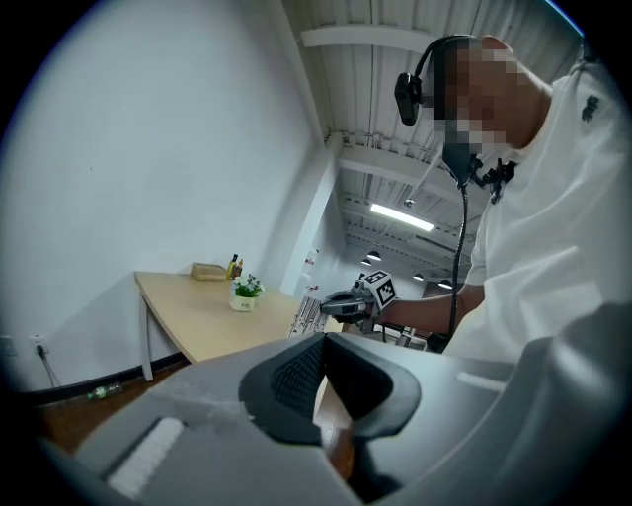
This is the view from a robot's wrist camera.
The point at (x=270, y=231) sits 154 cm from the camera.
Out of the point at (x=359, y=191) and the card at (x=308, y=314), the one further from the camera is the point at (x=359, y=191).
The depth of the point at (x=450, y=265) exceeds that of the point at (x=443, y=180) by 221 cm.
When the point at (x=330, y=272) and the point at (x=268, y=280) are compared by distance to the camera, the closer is the point at (x=268, y=280).
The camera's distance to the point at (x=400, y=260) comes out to 433 cm.
